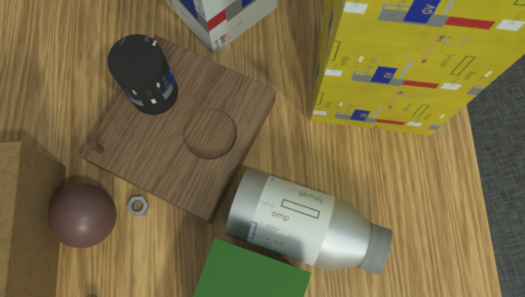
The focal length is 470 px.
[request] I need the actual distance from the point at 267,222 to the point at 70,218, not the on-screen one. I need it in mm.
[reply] 122
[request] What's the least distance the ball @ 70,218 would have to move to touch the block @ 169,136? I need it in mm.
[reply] 12
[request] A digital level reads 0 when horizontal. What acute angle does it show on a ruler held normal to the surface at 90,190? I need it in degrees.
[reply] 38
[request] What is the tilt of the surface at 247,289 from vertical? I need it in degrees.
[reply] 90
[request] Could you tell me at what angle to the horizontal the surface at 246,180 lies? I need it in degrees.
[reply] 30
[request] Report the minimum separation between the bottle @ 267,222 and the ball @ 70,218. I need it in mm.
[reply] 74
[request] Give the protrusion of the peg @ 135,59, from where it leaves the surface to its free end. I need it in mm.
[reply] 53
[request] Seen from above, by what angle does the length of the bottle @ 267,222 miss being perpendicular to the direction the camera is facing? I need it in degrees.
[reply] 19
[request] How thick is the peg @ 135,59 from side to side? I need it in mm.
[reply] 34
